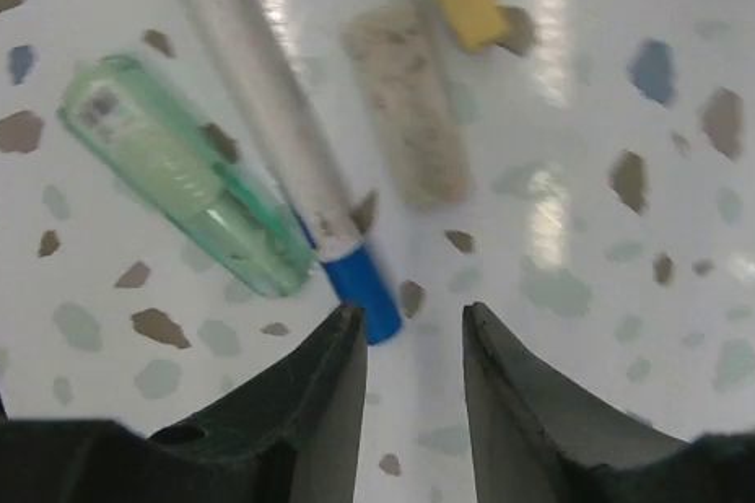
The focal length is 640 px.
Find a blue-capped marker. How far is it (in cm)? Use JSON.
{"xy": [256, 83], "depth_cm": 17.3}
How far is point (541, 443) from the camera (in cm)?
6.8
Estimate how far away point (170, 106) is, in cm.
18.1
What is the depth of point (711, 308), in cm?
20.5
